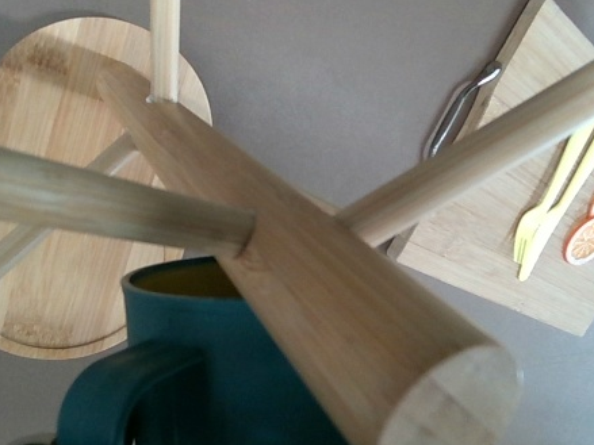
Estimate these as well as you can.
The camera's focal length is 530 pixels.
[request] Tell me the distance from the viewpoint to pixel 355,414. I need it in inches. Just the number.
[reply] 2.5
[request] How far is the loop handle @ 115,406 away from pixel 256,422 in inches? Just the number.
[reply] 1.2
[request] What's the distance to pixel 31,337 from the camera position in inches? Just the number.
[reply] 13.1
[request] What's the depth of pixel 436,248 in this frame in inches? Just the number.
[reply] 17.7
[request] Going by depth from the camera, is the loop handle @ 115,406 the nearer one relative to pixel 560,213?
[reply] yes
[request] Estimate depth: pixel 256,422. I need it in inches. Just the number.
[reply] 4.6
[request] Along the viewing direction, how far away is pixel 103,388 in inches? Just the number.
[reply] 4.3
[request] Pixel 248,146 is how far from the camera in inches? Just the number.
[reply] 14.1
